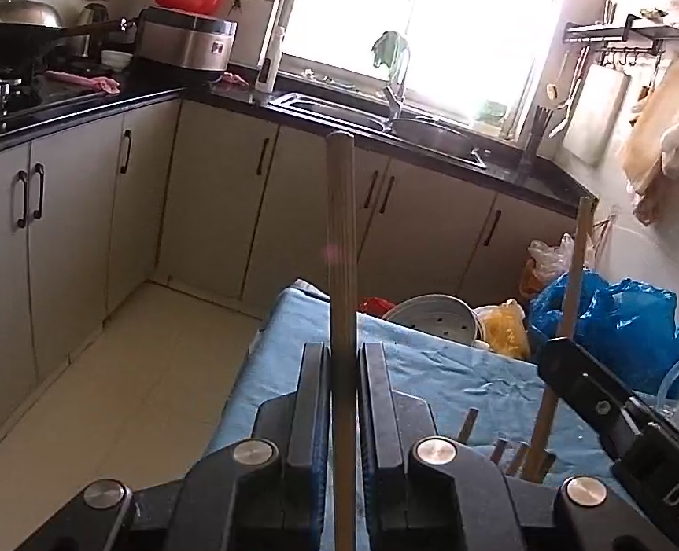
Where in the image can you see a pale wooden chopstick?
(341, 249)

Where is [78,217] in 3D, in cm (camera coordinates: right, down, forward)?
(-67.2, -13.7, 110.8)

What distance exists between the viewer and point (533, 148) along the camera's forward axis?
1.836 metres

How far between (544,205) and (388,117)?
2.464ft

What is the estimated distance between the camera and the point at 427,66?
75.57 inches

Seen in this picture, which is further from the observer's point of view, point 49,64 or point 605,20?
point 605,20

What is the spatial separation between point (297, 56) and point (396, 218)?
38.03 inches

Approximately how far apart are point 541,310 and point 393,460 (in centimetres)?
101.3

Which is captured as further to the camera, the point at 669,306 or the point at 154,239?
the point at 154,239

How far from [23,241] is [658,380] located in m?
1.333

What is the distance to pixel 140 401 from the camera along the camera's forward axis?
4.193 ft

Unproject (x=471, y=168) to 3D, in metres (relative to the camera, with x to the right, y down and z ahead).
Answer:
(0.423, -0.337, 1.477)

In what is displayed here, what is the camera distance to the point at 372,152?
4.877 ft

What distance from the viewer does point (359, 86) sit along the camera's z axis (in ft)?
6.577

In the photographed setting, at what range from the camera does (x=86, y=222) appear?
1.156 meters

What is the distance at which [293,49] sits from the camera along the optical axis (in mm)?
1987

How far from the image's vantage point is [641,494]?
0.088 metres

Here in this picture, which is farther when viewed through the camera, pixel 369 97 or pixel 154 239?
pixel 369 97
